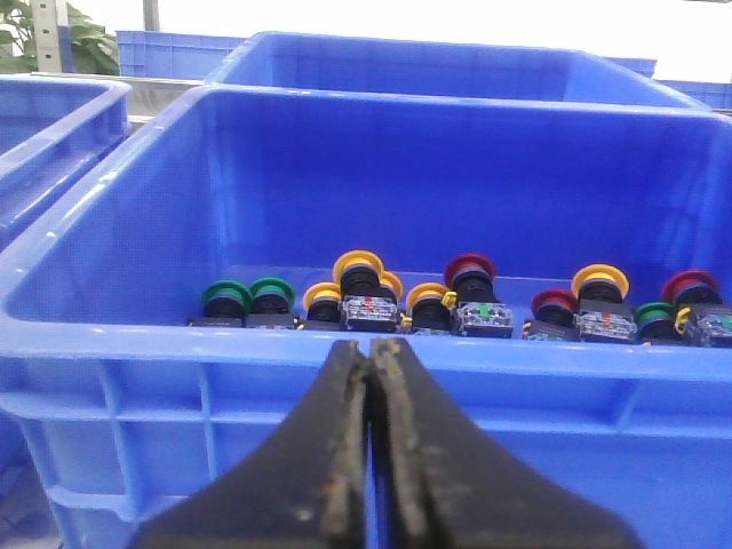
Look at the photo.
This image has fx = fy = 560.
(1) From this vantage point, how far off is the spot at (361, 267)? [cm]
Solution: It's 40.8cm away.
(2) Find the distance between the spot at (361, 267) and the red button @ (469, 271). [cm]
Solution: I get 7.9cm.
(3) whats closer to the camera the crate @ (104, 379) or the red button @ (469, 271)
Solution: Should be the crate.
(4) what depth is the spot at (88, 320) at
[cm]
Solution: About 24.4cm.
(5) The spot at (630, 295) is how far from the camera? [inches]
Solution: About 19.9in from the camera.
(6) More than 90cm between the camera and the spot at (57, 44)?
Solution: yes
